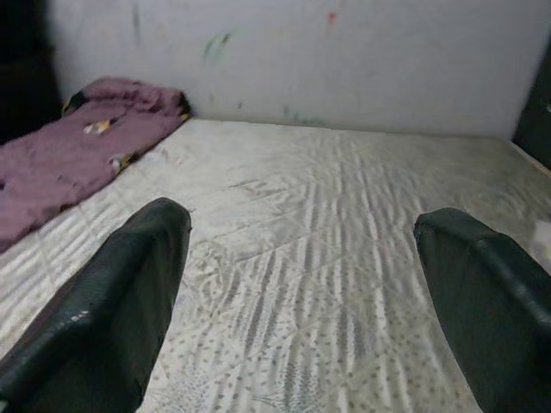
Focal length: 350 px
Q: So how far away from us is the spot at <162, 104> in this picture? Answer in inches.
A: 51
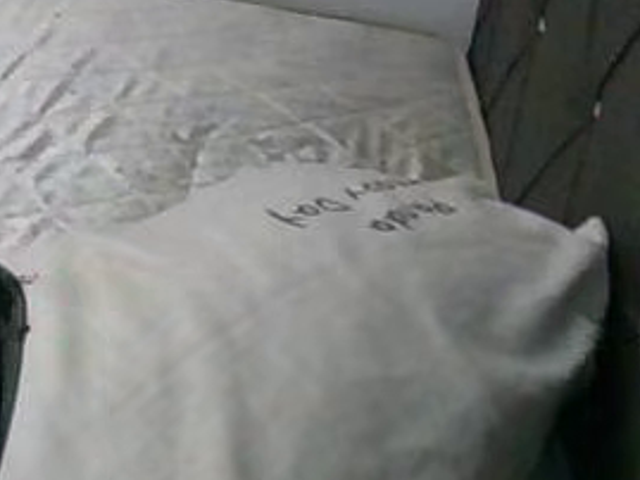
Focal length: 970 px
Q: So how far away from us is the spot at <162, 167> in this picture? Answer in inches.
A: 36
